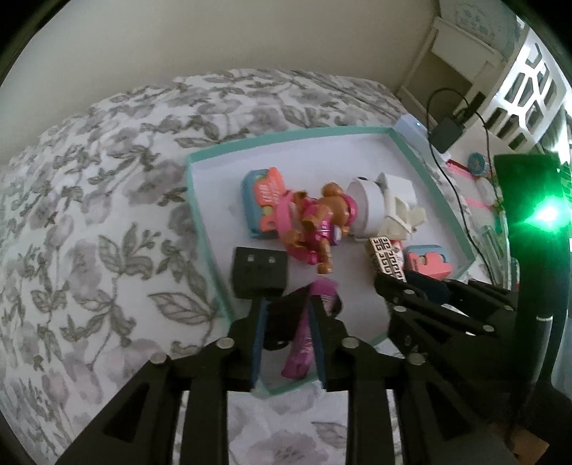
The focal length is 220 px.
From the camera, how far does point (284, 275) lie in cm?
14.5

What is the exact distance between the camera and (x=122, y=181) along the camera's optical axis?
8.25 inches

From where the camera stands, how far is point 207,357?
2.80 inches

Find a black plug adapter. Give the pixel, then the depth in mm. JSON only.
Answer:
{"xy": [258, 271], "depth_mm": 141}

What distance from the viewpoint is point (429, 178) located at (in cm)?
25.1

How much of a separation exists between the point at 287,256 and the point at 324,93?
0.359m

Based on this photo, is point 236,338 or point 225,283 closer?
point 236,338

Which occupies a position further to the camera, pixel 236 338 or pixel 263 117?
pixel 263 117

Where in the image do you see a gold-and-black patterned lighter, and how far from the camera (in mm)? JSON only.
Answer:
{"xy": [386, 256], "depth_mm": 183}

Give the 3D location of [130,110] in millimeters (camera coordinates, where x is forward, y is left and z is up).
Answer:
(261, 273, 239)

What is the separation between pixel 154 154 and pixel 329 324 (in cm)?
27.8

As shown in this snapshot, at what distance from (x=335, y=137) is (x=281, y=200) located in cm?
14.5

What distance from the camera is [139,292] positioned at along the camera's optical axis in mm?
171

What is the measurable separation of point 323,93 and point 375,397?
43.5cm

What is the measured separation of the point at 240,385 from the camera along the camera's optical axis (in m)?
0.067

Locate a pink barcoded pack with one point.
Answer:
[304,332]

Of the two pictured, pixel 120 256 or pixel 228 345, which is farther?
pixel 120 256

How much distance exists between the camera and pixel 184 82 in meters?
0.302

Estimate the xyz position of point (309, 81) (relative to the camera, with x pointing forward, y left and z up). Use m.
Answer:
(0.350, -0.050, 0.329)

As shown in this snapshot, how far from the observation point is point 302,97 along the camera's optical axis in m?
0.318
